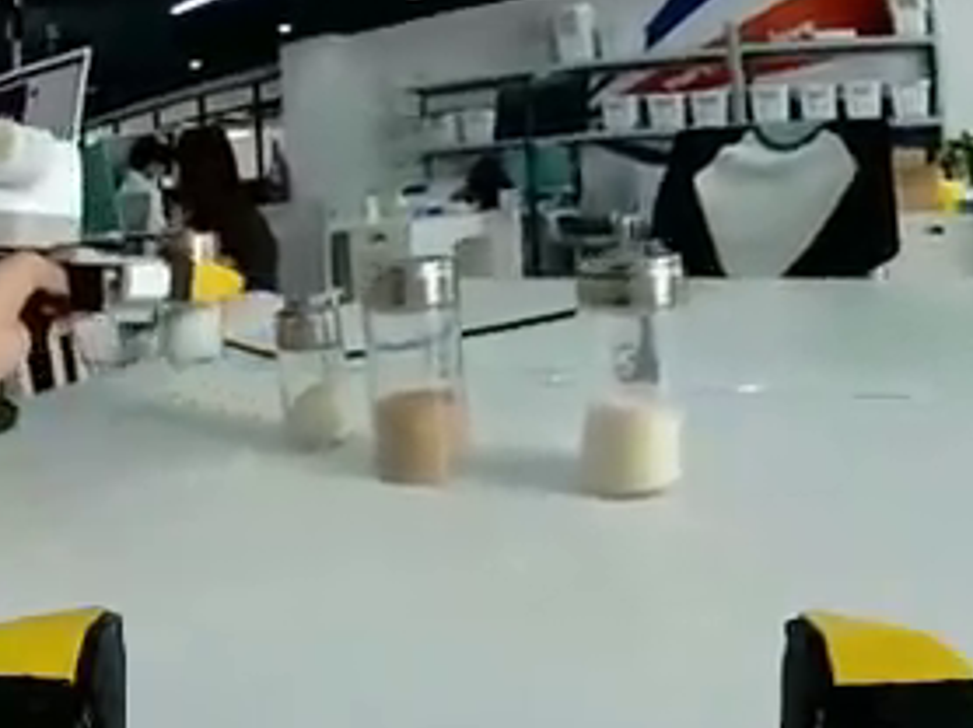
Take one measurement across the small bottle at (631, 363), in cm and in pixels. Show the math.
Real span ≈ 12.2 cm
Opposite edges: (631, 253), (631, 495)
Span in the image = 495 - 253 = 242 px
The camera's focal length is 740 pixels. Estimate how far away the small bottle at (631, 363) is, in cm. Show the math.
Distance = focal length * real span / span in the image = 740 * 12.2 / 242 = 37.3 cm
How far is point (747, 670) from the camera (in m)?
0.211
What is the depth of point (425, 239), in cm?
372.0
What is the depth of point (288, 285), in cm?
259.5
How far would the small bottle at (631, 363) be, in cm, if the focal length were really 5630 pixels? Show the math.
Distance = focal length * real span / span in the image = 5630 * 12.2 / 242 = 283.8 cm
